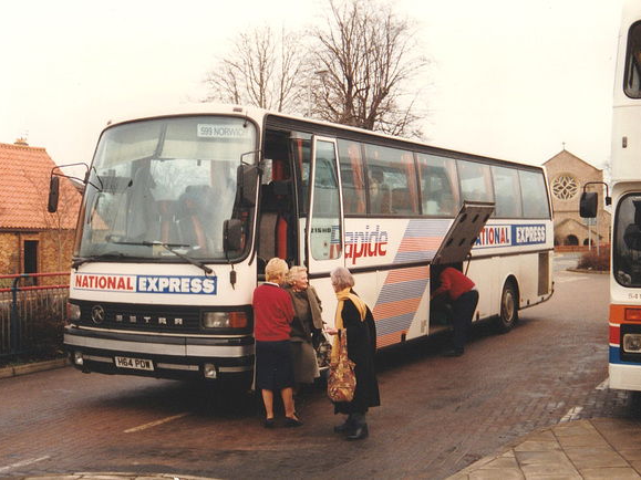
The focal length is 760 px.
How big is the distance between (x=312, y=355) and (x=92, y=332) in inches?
101

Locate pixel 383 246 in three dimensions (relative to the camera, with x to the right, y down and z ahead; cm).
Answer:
(93, 9, 1118)

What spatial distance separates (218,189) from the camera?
8397mm

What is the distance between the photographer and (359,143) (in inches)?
432

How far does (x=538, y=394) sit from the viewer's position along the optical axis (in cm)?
969

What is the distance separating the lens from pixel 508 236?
15.9 metres

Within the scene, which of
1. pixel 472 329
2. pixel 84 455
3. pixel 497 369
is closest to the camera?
pixel 84 455

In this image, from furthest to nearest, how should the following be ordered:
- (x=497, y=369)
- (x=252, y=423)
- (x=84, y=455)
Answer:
(x=497, y=369), (x=252, y=423), (x=84, y=455)

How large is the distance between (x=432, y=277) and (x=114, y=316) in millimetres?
6022

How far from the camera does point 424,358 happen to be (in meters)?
13.0

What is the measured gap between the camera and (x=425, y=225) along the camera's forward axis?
41.2ft

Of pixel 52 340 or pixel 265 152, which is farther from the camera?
pixel 52 340

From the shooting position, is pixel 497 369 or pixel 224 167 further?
pixel 497 369

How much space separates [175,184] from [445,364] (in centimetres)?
584

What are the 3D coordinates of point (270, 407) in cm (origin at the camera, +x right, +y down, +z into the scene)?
(-53, 178, 811)

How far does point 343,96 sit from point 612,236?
3943 cm

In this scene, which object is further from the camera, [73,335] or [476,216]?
[476,216]

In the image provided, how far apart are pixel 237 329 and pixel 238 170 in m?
1.68

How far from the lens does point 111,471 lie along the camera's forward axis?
646 cm

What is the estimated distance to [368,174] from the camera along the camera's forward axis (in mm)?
11008

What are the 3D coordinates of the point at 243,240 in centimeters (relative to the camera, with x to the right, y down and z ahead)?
(-84, 1, 828)

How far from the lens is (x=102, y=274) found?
8.70 m

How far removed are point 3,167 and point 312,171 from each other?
31.0 meters
